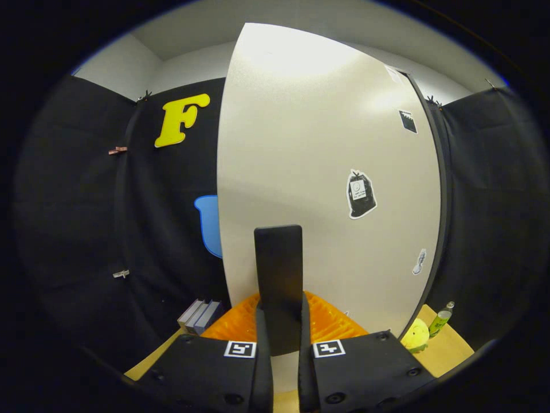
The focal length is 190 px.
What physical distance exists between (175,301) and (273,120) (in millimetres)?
952

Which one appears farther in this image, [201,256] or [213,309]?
[201,256]

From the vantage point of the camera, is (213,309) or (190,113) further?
(190,113)

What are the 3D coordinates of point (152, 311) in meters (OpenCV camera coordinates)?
(-0.675, 0.627, 0.684)

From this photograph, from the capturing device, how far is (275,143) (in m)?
0.15

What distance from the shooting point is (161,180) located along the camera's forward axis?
0.69 metres

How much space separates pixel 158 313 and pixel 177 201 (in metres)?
0.70

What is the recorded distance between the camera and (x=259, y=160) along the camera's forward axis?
150mm

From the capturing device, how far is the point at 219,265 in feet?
2.33

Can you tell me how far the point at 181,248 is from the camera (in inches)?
27.66

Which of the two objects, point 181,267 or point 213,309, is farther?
point 181,267

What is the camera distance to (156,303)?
0.69 m

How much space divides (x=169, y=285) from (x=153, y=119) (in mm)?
902

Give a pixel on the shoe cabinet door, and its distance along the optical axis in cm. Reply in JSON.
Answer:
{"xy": [316, 172], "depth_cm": 16.2}

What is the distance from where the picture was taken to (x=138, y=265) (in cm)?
68.8

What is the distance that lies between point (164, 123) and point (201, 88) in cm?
26.0

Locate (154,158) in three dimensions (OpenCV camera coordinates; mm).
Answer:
(-538, -250, 685)

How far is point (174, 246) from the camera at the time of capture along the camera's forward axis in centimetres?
70.0
